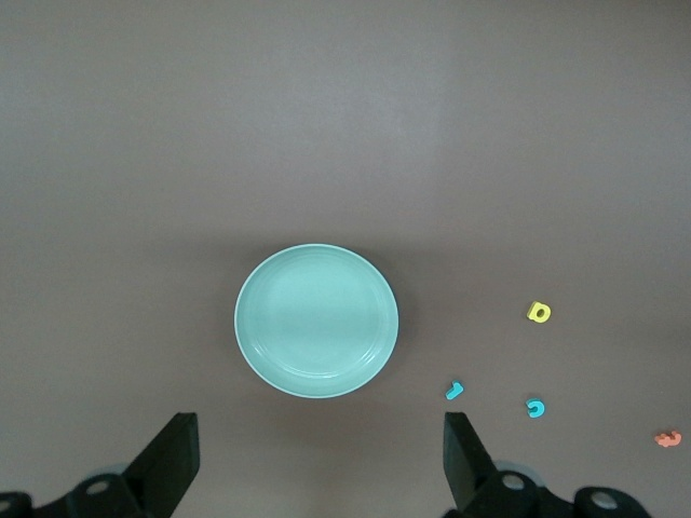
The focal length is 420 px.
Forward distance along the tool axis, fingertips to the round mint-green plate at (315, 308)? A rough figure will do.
Something like 359 millimeters.
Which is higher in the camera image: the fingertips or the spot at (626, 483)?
In the camera image, the fingertips appear higher than the spot at (626, 483).
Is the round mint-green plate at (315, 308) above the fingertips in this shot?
Yes.
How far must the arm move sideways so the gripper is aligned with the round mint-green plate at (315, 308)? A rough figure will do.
Looks like 32 millimeters to the left.
